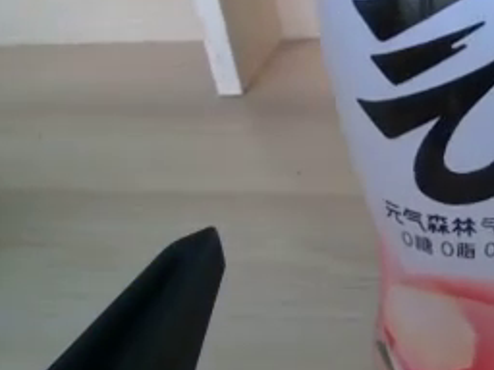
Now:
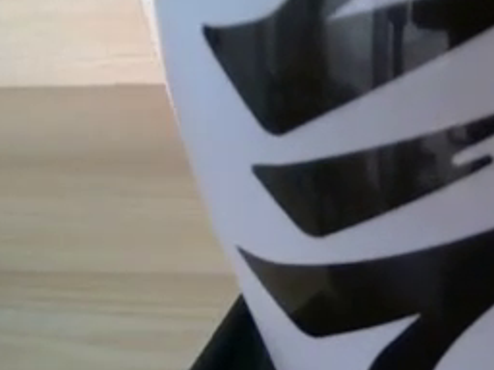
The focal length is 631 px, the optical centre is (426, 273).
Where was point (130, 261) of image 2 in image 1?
[186, 183]
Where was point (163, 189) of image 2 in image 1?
[204, 128]
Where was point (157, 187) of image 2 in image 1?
[199, 127]
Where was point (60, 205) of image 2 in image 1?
[118, 142]
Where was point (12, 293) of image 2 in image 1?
[93, 209]
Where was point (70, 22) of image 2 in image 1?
out of view
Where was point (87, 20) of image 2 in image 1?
out of view
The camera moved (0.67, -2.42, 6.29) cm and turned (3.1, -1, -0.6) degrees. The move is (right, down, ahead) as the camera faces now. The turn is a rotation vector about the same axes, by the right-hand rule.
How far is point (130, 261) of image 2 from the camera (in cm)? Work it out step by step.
Match in image 1: (186, 183)
Lens distortion: small
Without the rotation = (186, 183) rotated by (-3.1, 1, 0.6) degrees = (201, 216)
Disparity in x = 201 - 130 = 71 px
Pixels from centre = 201 - 426 = -225 px
Depth = (focal length * move right - pixels from centre * move ahead) / disparity = (631 * 0.67 - (-225) * 6.29) / 71 = (422.77 - (-1415.25)) / 71 = 1838.02 / 71 = 25.9 cm
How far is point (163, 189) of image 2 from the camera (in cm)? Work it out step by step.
Match in image 1: (204, 128)
Lens distortion: small
Without the rotation = (204, 128) rotated by (-3.1, 1, 0.6) degrees = (220, 162)
Disparity in x = 220 - 163 = 57 px
Pixels from centre = 220 - 426 = -206 px
Depth = (focal length * move right - pixels from centre * move ahead) / disparity = (631 * 0.67 - (-206) * 6.29) / 57 = (422.77 - (-1295.74)) / 57 = 1718.51 / 57 = 30.1 cm
